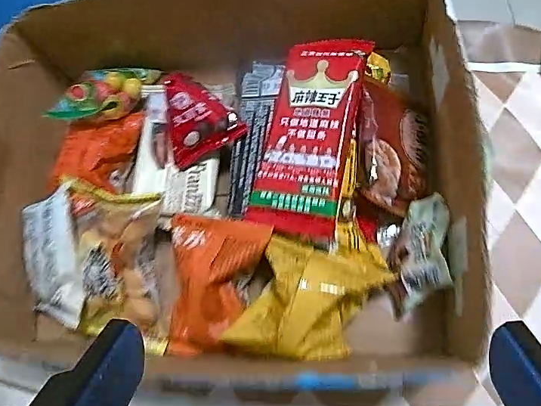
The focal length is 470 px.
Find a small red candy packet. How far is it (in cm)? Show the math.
Pixel: (202, 125)
Edge pixels: (170, 73), (214, 151)
Size in pixels = sqrt((214 - 170)**2 + (151 - 73)**2) = 90 px
Physical size ~ 6.8 cm
Distance from the camera = focal length * physical size / size in pixels = 470 * 6.8 / 90 = 35.5 cm
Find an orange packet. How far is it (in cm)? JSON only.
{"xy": [214, 251], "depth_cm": 30.8}
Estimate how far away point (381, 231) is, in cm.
33.1
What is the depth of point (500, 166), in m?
0.353
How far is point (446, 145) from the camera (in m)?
0.303
